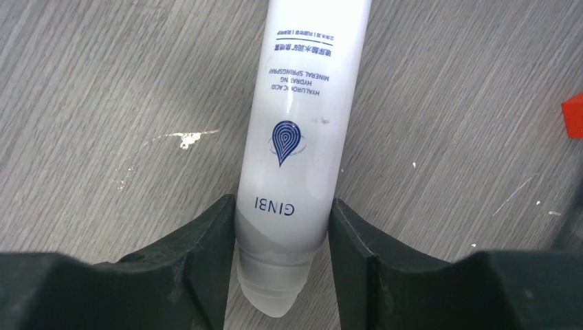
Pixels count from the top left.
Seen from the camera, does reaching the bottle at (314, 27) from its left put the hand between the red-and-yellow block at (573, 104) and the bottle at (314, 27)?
no
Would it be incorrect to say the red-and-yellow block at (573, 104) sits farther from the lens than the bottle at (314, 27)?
no
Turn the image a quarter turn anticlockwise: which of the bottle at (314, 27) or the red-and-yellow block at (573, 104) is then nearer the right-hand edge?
the red-and-yellow block
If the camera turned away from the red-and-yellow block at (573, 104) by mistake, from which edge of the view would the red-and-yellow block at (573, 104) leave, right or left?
right
